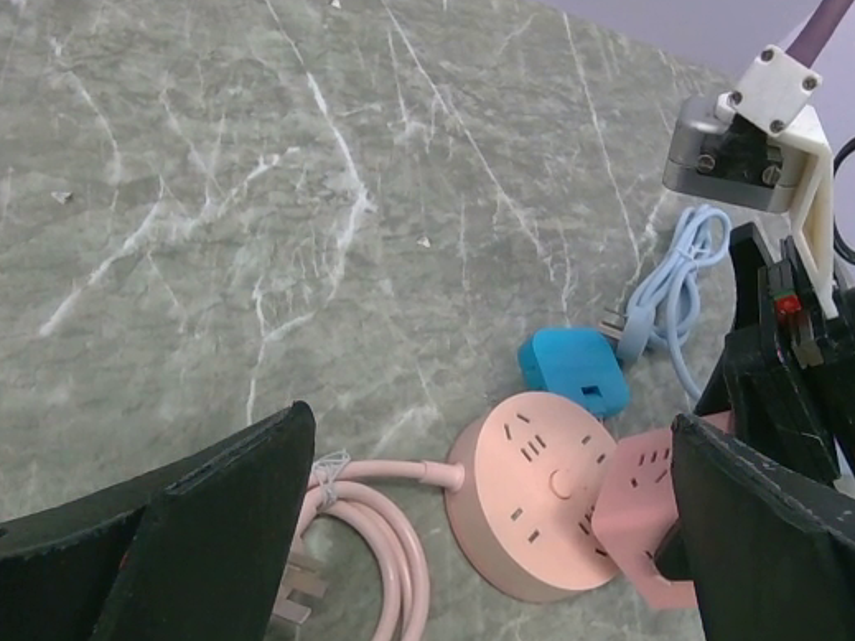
> In order to align with the round pink socket hub seen at <534, 458>, should the arm translate left or right?
right
> How much reach is still needed along the approach axis to get level with the round pink socket hub seen at <534, 458>?
around 78 millimeters
